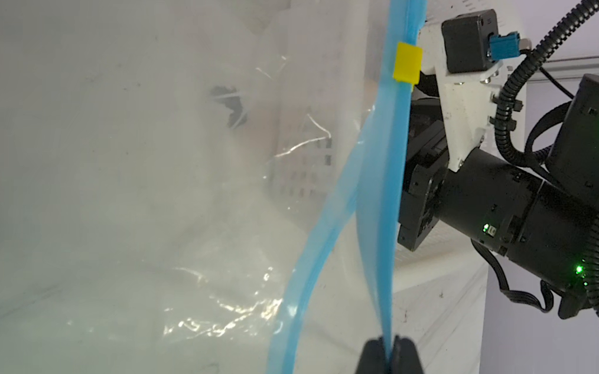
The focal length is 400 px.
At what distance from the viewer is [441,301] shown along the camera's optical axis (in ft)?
1.797

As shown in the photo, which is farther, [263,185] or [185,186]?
[263,185]

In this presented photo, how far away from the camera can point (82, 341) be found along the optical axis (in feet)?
0.807

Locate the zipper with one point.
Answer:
[382, 219]

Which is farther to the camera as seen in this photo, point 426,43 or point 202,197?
point 202,197

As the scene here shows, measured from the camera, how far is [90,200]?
0.787 feet

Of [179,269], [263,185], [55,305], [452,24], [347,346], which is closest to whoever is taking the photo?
[452,24]

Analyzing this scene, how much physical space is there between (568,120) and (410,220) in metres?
0.115

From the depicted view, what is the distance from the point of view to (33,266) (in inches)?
8.96

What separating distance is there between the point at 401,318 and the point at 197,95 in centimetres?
34.1

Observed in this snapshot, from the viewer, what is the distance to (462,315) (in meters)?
0.604

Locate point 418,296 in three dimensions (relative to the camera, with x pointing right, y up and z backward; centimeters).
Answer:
(15.2, -12.8, -49.7)

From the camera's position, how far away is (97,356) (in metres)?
0.252

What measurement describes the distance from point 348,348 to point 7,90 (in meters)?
0.323

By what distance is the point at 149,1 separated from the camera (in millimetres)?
246

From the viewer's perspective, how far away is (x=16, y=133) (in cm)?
21.6

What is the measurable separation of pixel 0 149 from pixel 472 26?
0.239 meters

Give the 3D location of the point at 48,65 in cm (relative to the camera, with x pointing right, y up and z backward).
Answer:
(-11.6, 5.7, -22.0)
